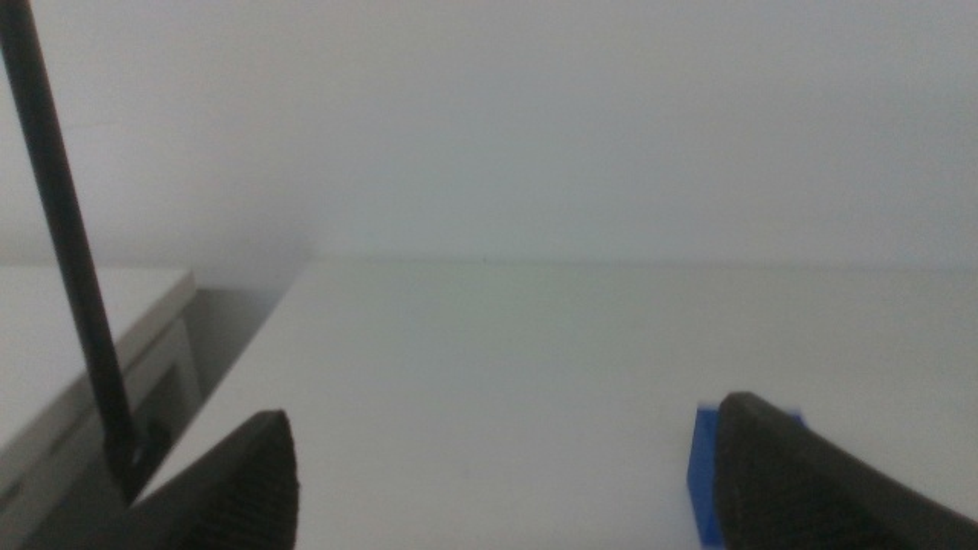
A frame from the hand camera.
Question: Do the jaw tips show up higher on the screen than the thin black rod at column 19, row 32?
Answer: No

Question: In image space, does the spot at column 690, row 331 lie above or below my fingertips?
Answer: Above

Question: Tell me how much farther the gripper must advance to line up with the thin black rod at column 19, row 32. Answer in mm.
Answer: Roughly 289 millimetres

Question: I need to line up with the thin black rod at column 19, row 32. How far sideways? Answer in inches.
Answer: Left: 10.0 inches

